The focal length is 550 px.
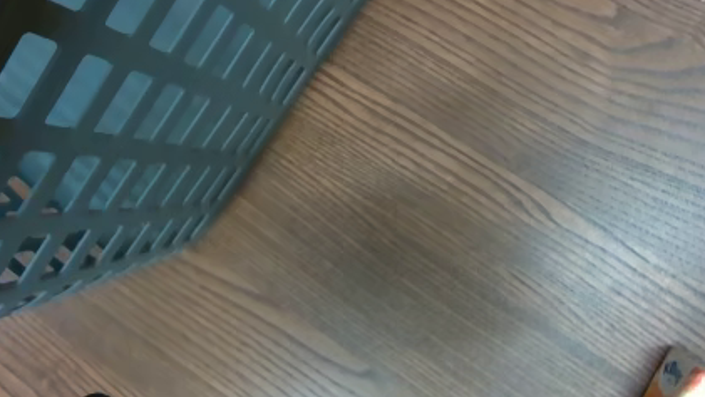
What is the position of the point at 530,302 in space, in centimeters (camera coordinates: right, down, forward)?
(11.6, 6.8, 34.2)

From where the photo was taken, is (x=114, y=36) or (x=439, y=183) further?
(x=439, y=183)

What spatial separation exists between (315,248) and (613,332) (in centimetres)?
20.4

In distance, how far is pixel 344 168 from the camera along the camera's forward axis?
37.6 cm

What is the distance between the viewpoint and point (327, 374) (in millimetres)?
376

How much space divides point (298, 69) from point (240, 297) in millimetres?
165

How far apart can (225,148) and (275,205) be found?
7.8 centimetres

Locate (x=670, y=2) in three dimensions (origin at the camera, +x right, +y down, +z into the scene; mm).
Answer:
(196, -121, 326)

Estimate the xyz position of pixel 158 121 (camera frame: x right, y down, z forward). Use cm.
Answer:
(-8.2, -3.2, 24.1)

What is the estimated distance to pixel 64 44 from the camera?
0.532 ft

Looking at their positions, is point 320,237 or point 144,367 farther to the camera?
point 144,367

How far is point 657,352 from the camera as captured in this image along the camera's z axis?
321 mm

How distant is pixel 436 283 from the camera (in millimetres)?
358

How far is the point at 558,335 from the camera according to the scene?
1.106ft

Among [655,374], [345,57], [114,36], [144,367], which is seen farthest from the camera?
[144,367]

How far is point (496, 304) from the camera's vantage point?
0.348 meters

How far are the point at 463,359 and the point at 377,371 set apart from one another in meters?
0.059

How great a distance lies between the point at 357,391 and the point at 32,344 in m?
0.262

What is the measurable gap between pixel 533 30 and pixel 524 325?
0.625ft

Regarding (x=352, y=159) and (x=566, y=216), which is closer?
(x=566, y=216)

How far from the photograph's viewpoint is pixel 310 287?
1.249ft

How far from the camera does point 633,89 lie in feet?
1.083

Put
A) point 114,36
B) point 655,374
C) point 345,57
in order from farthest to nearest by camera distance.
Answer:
point 345,57 > point 655,374 > point 114,36
